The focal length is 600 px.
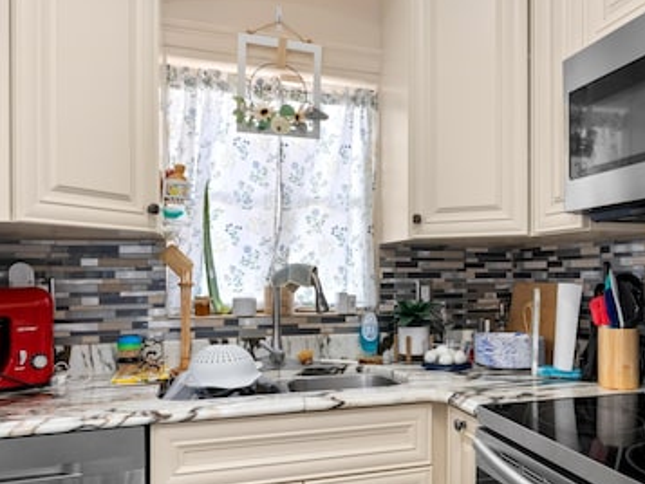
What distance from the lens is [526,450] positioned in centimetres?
119

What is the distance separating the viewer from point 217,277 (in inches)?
88.9

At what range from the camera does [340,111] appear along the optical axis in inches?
94.8

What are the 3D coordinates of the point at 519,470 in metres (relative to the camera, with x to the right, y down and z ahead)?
(0.41, 0.47, 1.18)

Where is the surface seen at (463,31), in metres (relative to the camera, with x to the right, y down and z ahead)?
(0.47, -0.69, 1.96)

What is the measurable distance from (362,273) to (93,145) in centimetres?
107

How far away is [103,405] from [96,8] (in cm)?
106

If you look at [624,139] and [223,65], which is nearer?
[624,139]

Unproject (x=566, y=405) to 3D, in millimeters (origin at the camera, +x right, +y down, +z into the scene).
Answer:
(590, 396, 1375)

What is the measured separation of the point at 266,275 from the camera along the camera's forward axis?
230 centimetres

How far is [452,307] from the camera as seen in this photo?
237 cm

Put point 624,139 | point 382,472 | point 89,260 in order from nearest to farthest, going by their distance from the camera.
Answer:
1. point 624,139
2. point 382,472
3. point 89,260

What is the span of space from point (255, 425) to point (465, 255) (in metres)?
1.21

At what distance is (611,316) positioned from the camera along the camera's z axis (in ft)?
5.14

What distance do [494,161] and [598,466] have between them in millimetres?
1123

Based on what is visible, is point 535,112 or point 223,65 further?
point 223,65

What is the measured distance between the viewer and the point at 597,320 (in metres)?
1.62

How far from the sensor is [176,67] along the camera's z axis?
226 cm

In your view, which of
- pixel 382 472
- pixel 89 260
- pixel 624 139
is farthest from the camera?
pixel 89 260

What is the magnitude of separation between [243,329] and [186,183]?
1.81 ft

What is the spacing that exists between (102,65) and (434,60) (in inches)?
40.2

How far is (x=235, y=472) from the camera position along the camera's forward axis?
5.01ft
